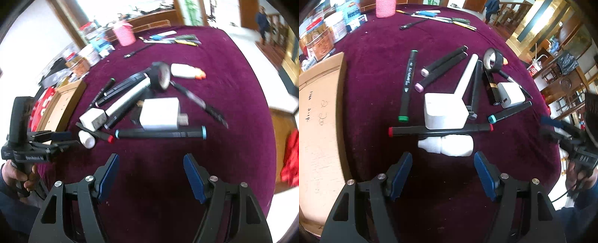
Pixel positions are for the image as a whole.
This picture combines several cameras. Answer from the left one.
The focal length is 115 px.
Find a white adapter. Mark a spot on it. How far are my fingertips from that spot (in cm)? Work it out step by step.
Where the fingertips would meet: pixel (151, 157), depth ≈ 12.9 cm
White adapter: pixel (160, 114), depth ≈ 16.6 cm
Forward = object depth − fingertip depth = 16.6 − 12.9 = 3.7 cm
Right of the fingertips ≈ 1.5 cm
Down from the fingertips ≈ -5.4 cm
Straight-line distance = √(forward² + right² + down²) = √(3.7² + 1.5² + (-5.4)²) = 6.7 cm
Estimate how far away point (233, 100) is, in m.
0.164
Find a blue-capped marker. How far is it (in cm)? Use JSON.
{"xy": [160, 134], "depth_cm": 16.7}
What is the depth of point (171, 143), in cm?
16.8
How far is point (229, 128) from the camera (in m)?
0.146
